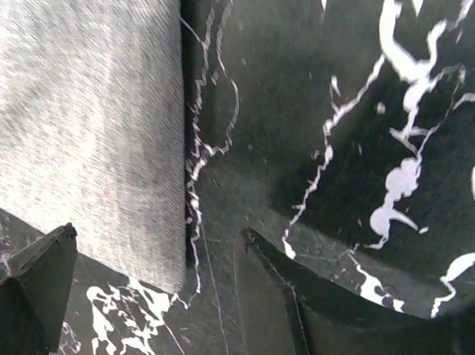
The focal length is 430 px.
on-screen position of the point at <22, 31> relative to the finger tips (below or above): above
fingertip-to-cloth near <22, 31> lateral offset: 5.1 cm to the left
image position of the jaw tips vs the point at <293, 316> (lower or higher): higher
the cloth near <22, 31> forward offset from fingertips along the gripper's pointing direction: 7.3 cm
